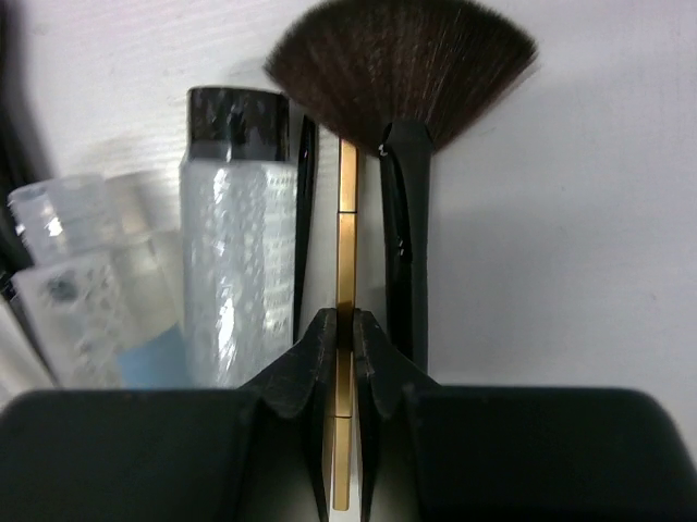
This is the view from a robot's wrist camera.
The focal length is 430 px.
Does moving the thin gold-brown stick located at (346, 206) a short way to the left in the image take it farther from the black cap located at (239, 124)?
No.
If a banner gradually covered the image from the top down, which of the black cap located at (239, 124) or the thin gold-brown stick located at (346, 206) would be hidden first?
The black cap.
